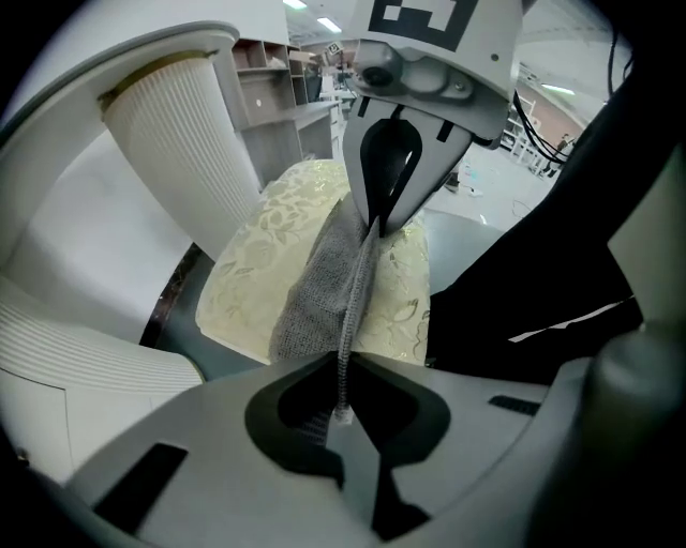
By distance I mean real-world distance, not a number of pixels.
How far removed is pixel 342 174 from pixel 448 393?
11.40 inches

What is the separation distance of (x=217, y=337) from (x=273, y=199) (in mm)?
199

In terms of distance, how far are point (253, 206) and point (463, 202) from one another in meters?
1.869

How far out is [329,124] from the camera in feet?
3.654

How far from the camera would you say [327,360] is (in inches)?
3.71

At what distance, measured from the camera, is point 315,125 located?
44.48 inches

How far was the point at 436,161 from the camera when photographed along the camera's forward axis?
0.084 meters

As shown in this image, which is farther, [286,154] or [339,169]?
[286,154]

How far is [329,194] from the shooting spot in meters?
0.215

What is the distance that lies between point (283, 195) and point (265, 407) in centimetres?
25.2

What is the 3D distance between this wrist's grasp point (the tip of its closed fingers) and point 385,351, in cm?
3.1

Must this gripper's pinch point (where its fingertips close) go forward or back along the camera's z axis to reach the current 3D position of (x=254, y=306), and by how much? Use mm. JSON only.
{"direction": "forward", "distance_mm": 32}

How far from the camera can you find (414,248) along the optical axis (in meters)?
0.167

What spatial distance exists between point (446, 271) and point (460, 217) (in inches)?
17.61

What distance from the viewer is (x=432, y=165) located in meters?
0.087

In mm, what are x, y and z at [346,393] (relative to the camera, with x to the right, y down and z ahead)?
(3, 77, 91)

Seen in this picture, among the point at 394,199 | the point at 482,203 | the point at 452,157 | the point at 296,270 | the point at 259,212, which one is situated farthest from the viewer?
the point at 482,203

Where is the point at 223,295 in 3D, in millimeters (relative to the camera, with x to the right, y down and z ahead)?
(-126, 23, 148)

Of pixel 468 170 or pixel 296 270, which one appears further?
pixel 468 170

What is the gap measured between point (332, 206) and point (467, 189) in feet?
7.124

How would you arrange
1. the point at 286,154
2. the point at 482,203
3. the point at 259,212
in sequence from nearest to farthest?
1. the point at 259,212
2. the point at 286,154
3. the point at 482,203

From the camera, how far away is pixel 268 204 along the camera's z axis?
0.215 metres

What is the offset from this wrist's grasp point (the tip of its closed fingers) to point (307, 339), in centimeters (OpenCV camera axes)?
(-3.6, -0.1, 1.1)

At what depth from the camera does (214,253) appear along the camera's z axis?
1.578 ft

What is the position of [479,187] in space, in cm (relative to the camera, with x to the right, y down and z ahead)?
(173.8, -109.7, 154.3)

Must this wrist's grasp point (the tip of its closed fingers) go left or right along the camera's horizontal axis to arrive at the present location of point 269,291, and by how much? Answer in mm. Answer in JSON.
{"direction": "left", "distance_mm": 78}

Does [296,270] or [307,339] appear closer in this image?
[307,339]
